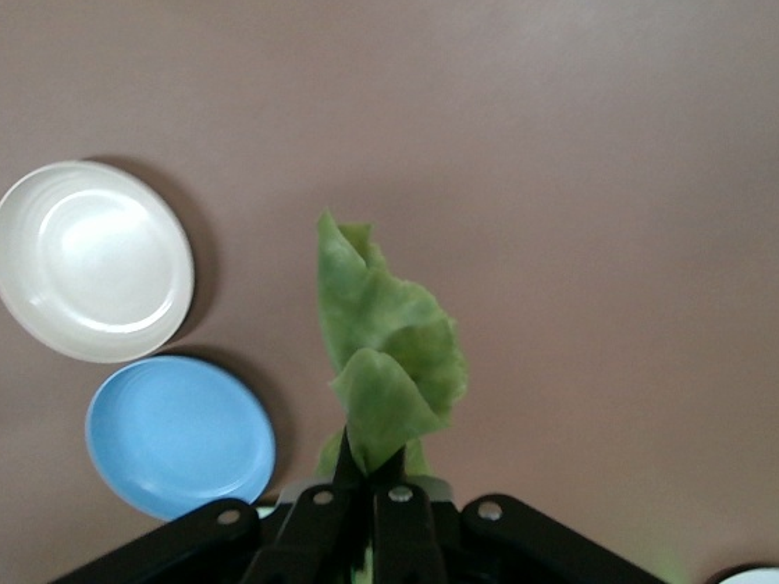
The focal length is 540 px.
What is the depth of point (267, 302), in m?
0.523
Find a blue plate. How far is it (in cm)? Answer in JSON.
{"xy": [180, 438], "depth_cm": 56.7}
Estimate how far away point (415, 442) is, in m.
0.145
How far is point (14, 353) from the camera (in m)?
0.560
